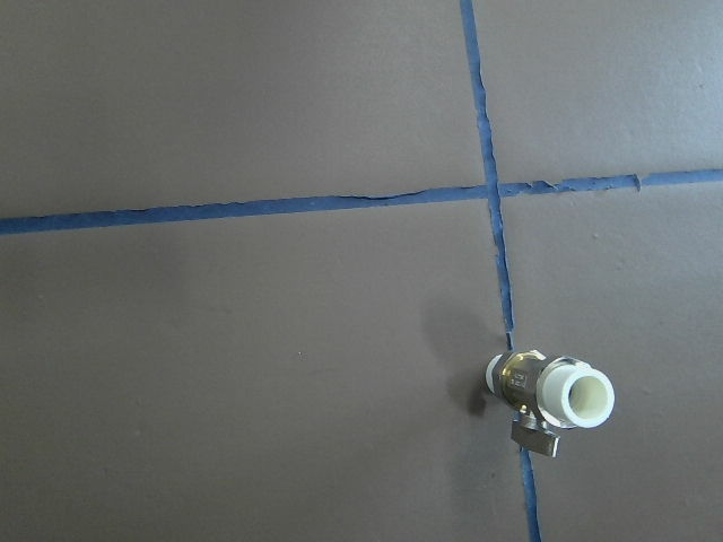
Prompt: Checking: how far is point (464, 332) from my camera right now?
A. 3 in
B. 9 in
C. 5 in
D. 15 in
Response: D

Prompt: depth of point (92, 105)
A. 13 in
B. 6 in
C. 9 in
Response: A

Prompt: Depth reading at point (32, 78)?
A. 21 in
B. 13 in
Response: B

Prompt: How far from the camera would you say point (369, 439) is?
A. 40 in
B. 24 in
C. 14 in
Response: C

Prompt: How far back from the lens is point (304, 372)?
A. 22 in
B. 14 in
Response: B

Prompt: What's the camera's distance to point (194, 410)?
A. 6 in
B. 13 in
Response: B

Prompt: What's the depth of point (511, 330) in this frame?
A. 35 in
B. 15 in
C. 23 in
Response: B

Prompt: What distance is there between point (194, 410) and point (511, 330)?
A. 5 in
B. 17 in
C. 9 in
D. 31 in
Response: C

